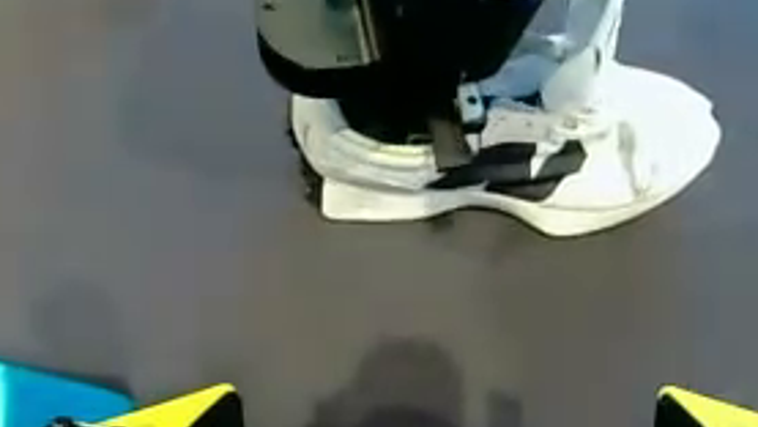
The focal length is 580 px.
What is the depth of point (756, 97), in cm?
46.2
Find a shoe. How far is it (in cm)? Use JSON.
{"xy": [586, 138], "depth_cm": 34.0}
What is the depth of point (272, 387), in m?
0.34
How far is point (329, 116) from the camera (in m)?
0.34
